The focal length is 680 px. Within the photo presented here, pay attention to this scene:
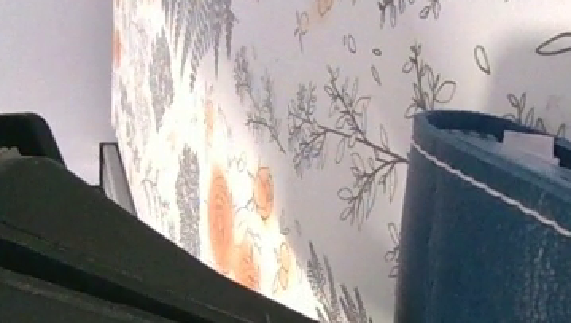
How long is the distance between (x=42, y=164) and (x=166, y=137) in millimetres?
218

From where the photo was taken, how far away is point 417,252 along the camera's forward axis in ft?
0.293

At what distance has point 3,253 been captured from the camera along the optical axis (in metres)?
0.102

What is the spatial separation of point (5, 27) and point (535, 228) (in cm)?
60.0

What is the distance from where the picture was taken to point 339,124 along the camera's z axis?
0.461ft

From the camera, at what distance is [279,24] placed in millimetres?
175

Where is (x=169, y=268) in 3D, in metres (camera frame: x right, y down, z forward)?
(-0.016, 0.016, 0.101)

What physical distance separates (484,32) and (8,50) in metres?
0.580

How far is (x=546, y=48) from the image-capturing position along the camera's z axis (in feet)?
0.261

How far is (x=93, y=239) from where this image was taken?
0.104 m

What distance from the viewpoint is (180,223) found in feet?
1.017

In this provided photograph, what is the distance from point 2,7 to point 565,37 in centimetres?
58.3

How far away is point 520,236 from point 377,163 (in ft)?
0.187

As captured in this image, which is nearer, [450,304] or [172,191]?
[450,304]

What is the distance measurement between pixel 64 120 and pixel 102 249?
1.891ft

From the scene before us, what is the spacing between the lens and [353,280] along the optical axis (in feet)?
0.445

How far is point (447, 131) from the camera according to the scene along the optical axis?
0.084 metres

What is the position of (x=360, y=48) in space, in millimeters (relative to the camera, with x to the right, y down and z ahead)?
(14, -21, 129)

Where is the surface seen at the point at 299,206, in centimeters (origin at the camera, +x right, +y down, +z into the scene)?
(0.4, 1.1, 16.5)
